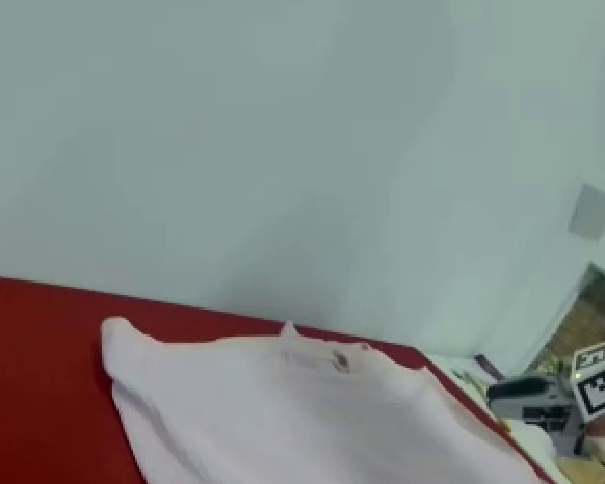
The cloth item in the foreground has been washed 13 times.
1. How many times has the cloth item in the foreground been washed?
13 times.
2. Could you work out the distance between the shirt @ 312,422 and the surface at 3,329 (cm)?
26.7cm
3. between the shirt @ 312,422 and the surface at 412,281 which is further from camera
the surface at 412,281
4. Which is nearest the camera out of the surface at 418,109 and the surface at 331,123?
the surface at 331,123
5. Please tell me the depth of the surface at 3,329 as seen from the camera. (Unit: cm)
16.9cm
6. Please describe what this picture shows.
A white garment, apparently a shirt, lies on a red surface in front of a pale wall, with a mechanical device bearing patterned markers at the right.
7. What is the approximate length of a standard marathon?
A standard marathon is approximately 42.2 kilometres long.
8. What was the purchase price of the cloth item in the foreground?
The photo cannot tell.
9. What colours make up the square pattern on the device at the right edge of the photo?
Black and white.
